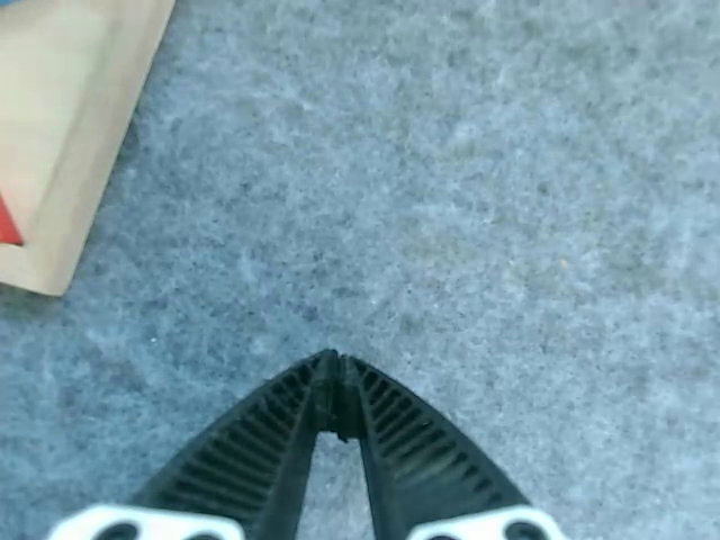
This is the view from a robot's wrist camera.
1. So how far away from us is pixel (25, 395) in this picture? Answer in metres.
Close to 0.129 m.
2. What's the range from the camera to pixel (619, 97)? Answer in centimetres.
Its depth is about 14.8 cm.
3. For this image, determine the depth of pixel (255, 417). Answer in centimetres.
Around 9.9 cm.
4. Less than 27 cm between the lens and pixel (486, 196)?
Yep
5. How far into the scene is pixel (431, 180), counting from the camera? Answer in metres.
0.142 m or so.
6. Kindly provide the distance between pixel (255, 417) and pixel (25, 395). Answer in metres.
About 0.072 m, straight-line.
